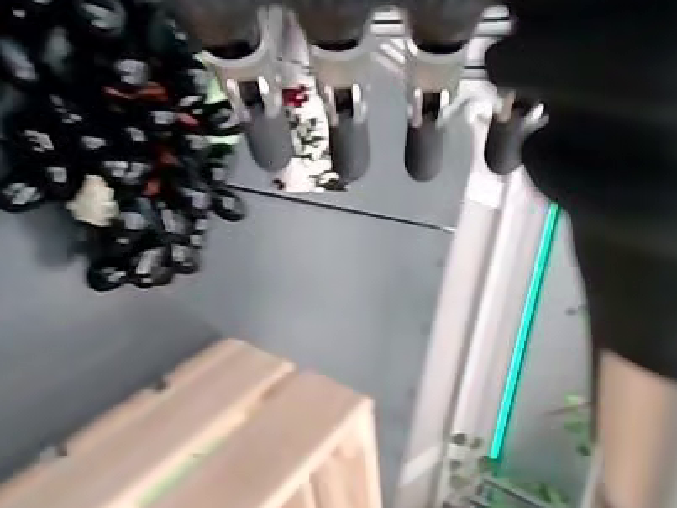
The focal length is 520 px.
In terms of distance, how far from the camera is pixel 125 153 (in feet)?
0.986

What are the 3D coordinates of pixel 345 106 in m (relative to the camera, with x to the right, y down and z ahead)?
(0.003, -0.043, 0.166)

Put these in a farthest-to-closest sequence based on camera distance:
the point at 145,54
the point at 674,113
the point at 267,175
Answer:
the point at 267,175 > the point at 145,54 > the point at 674,113

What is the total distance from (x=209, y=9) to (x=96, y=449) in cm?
33.0

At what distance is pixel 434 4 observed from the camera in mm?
84

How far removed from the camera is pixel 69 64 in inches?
11.82

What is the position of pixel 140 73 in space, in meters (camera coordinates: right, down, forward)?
(-0.093, -0.085, 0.281)

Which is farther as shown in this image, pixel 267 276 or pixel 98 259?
pixel 267 276

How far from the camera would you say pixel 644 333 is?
59 millimetres

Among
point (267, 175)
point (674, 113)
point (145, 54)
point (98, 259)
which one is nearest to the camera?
point (674, 113)

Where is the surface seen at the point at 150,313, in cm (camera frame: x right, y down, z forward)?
(-13.6, 4.5, 40.2)

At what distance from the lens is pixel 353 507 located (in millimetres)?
395

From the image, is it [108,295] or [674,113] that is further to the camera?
[108,295]

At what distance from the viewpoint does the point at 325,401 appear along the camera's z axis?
1.168 feet

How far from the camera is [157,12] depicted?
28.3 cm

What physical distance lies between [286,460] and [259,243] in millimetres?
220

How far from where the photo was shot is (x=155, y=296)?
40.5 centimetres

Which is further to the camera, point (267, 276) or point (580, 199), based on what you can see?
point (267, 276)

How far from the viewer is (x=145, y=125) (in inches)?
12.22

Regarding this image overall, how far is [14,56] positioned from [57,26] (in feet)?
0.082

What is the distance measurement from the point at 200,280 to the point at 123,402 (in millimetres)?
107

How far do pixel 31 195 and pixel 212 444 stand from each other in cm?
17.9

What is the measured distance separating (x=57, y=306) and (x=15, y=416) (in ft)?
0.229
